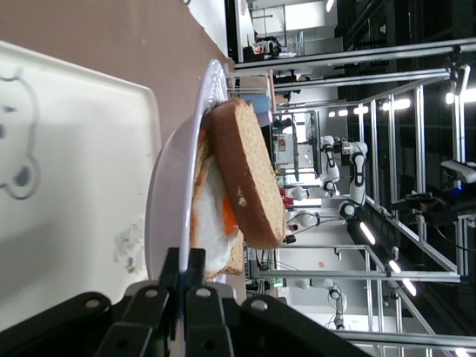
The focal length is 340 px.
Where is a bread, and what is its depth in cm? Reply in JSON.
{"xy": [239, 148], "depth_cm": 20.9}
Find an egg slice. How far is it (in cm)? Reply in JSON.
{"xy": [214, 222], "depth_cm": 20.8}
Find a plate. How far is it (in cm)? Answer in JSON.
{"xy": [171, 186], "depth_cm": 16.6}
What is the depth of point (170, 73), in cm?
63.1
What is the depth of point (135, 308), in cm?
10.8
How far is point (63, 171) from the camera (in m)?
0.299
